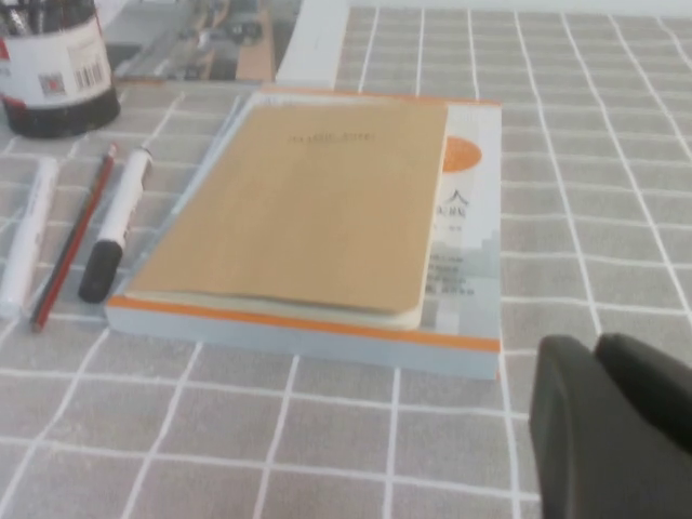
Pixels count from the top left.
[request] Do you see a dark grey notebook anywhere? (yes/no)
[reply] No.
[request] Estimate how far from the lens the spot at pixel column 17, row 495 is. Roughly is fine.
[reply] 254 millimeters.
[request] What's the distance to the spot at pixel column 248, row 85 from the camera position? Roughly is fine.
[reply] 540 millimeters.
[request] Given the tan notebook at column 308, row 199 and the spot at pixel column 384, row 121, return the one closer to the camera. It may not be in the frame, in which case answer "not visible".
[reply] The tan notebook at column 308, row 199.
